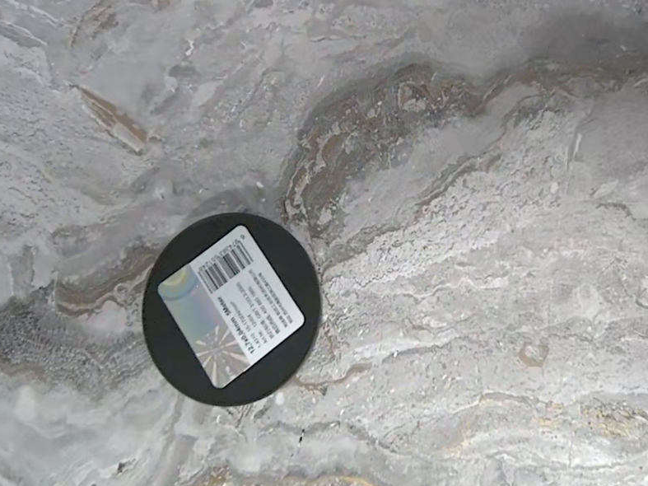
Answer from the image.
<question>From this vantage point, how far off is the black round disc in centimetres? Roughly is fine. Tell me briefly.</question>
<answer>The range from the camera to the black round disc is 25 cm.</answer>
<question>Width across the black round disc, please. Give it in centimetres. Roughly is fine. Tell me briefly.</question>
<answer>The real-world width of the black round disc is close to 8 cm.</answer>
